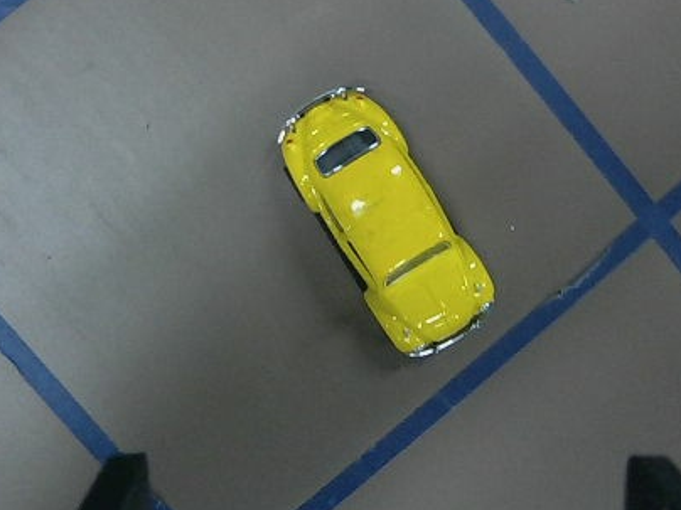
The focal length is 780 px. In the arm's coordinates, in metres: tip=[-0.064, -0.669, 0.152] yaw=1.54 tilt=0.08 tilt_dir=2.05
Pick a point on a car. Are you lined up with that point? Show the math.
Car: pixel (425, 283)
Where the gripper would land: (323, 312)
Offset right in the picture ≈ 0.038 m
Offset up in the picture ≈ 0.013 m
Picture right, in the arm's axes = (cos(yaw), sin(yaw)) = (cos(1.54), sin(1.54)) = (0.031, 1.000)
Picture up, in the arm's axes = (-sin(yaw), cos(yaw)) = (-1.000, 0.031)
Move = offset right × picture right + offset up × picture up = 0.038 × (0.031, 1.000) + 0.013 × (-1.000, 0.031) = (-0.012, 0.038) m
Target = tip + move = (-0.064, -0.669) + (-0.012, 0.038) = (-0.076, -0.631) m
Distance to move = √((-0.012)² + 0.038²) = 0.040 m
Lined up (within 0.02 m)? 0.040 ≥ 0.02, so no
